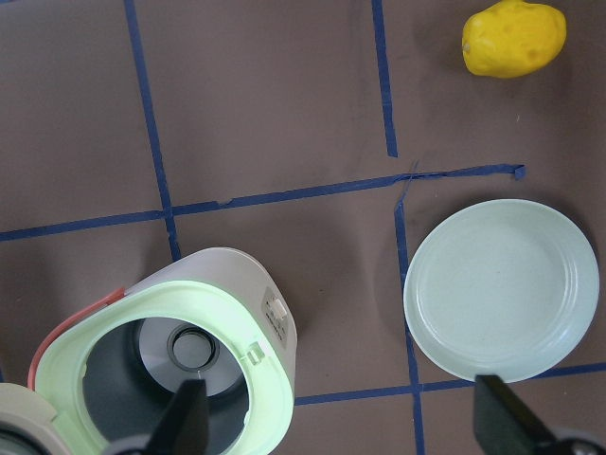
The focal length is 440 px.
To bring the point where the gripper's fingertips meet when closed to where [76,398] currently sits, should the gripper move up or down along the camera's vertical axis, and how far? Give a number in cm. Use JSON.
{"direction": "down", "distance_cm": 7.6}

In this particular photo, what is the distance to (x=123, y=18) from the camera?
43.4 centimetres

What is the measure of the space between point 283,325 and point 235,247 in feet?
0.384

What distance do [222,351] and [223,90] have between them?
26.0 cm

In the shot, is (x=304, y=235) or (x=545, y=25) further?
(x=304, y=235)

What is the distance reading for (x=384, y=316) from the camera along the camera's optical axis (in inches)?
19.06

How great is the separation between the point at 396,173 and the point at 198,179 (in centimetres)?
20.8

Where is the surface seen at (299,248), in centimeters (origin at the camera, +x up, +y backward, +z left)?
(-2.6, -47.3, 1.0)

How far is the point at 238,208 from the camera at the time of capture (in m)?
0.467

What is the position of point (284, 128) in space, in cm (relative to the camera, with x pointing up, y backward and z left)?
(9.9, -45.0, 2.5)

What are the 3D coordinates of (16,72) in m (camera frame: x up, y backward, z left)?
(0.156, -0.447, 0.300)

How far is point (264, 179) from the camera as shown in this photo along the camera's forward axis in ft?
1.510

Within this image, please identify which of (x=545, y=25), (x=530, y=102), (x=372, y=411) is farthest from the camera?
(x=372, y=411)

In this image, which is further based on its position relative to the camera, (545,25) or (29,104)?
(29,104)

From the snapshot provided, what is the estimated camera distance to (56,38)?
0.439 metres

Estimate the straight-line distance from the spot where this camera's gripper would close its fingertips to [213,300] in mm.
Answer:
181

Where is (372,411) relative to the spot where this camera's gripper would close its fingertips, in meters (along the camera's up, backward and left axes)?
(-0.157, -0.347, -0.063)

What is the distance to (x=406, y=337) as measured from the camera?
1.602ft

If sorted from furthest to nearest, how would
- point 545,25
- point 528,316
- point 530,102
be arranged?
point 528,316, point 530,102, point 545,25

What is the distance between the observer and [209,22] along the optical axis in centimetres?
43.2

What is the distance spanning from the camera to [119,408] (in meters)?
0.393

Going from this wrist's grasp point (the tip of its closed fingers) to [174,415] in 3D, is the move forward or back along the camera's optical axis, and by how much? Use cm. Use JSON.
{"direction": "back", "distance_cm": 3.8}

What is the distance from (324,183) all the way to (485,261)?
7.40 inches

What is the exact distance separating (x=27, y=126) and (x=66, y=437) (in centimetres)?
31.2

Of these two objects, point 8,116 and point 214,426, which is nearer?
point 214,426

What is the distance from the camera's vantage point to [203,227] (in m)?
0.472

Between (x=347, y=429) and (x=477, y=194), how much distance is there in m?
0.307
